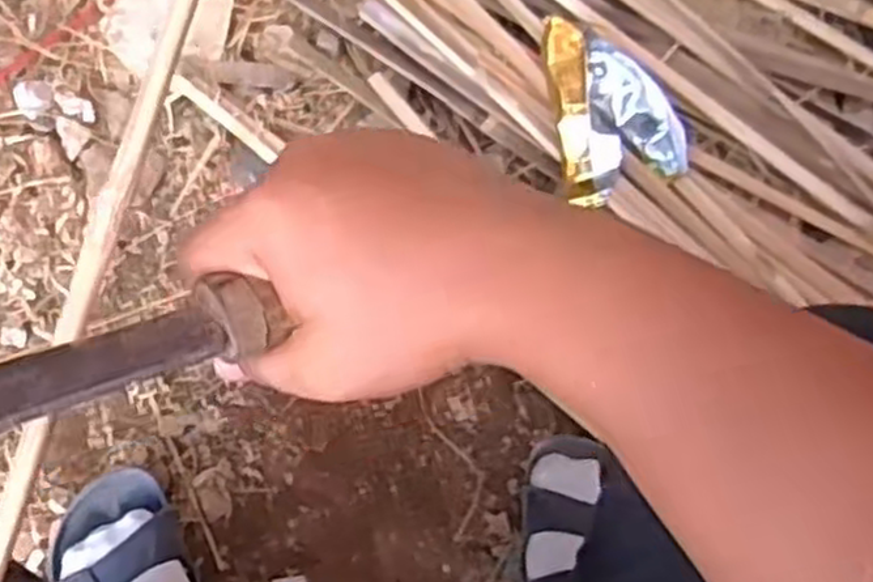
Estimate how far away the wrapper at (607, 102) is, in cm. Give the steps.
Opposite edges: (564, 19), (597, 209)
Real size: about 15.2 cm
Size in pixels = sqrt((597 - 564)^2 + (209 - 19)^2) = 193 px
Focal length: about 930 px
Distance = focal length * real size / size in pixels = 930 * 15.2 / 193 = 73.2 cm
